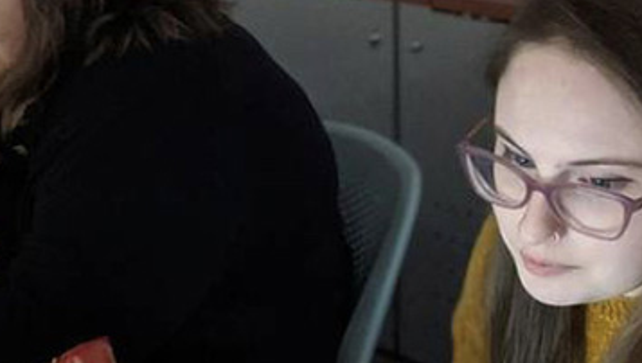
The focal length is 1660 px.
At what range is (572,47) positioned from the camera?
3.63 feet

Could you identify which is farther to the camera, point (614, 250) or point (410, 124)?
point (410, 124)

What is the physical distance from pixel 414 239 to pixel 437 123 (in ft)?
0.74

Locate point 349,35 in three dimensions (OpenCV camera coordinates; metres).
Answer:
(0.05, -0.27, 3.10)

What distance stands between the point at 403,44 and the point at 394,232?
127 centimetres

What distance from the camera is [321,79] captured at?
317 centimetres

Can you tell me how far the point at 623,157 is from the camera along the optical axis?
1.08m

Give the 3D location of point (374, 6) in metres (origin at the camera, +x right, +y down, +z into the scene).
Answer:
(0.10, -0.32, 3.04)

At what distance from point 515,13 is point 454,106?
67.3 inches

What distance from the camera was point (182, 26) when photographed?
1627 millimetres

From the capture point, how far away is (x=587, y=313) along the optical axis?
4.17ft

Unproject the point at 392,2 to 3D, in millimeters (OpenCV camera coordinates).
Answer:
(128, -320, 2994)

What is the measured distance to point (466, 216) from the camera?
289cm

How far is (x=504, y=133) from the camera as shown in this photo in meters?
1.14

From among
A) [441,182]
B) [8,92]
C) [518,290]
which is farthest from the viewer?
[441,182]

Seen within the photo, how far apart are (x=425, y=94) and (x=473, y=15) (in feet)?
0.58

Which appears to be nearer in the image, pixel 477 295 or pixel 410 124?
pixel 477 295

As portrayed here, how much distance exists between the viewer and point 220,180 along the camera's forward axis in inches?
62.1

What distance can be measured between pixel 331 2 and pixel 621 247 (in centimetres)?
207

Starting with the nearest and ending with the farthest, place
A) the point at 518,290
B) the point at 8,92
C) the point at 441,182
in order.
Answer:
the point at 518,290, the point at 8,92, the point at 441,182

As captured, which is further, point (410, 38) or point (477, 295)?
point (410, 38)

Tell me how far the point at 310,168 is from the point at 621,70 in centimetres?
64

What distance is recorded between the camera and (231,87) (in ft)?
5.30
